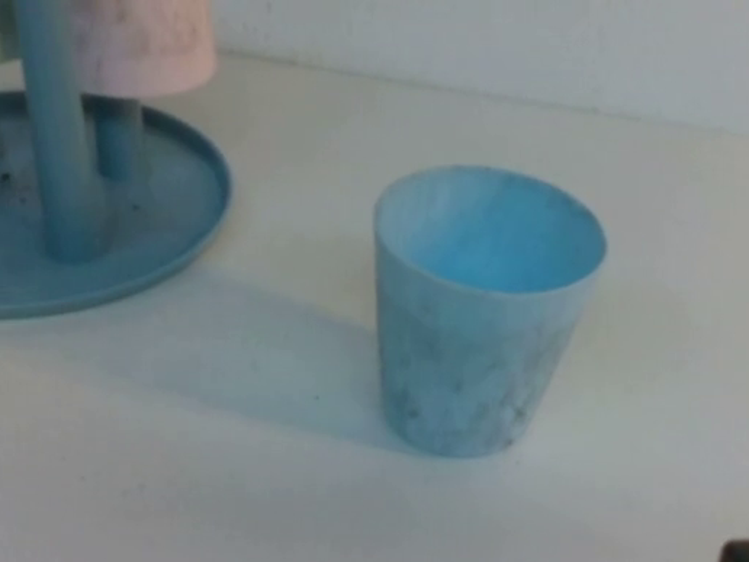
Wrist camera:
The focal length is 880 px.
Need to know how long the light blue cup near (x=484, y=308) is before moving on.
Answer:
about 10.7cm
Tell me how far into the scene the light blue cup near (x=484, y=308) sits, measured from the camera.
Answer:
about 27.4cm
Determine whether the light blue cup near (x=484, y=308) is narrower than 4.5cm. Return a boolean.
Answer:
false
